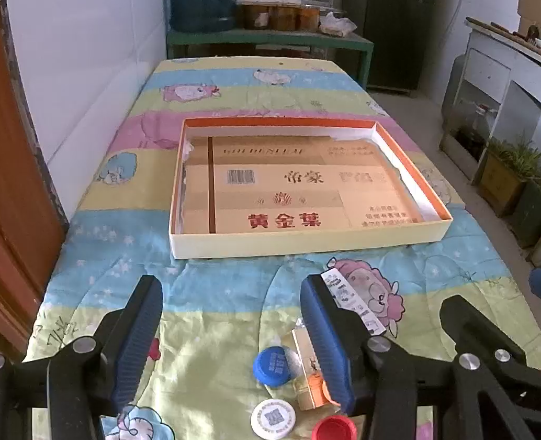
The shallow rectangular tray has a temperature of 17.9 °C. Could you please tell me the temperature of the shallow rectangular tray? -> The temperature of the tray is 17.9 °C.
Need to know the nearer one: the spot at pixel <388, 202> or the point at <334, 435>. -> the point at <334, 435>
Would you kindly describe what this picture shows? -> Dark gripper fingers reach over a colourful patterned surface holding a shallow rectangular tray and several small objects, including round blue, white and red ones.
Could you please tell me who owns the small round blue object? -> The photo can't show that.
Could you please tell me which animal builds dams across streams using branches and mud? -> Beavers build dams using branches and mud.
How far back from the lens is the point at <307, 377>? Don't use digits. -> twenty centimetres
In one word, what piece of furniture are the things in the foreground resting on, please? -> Table
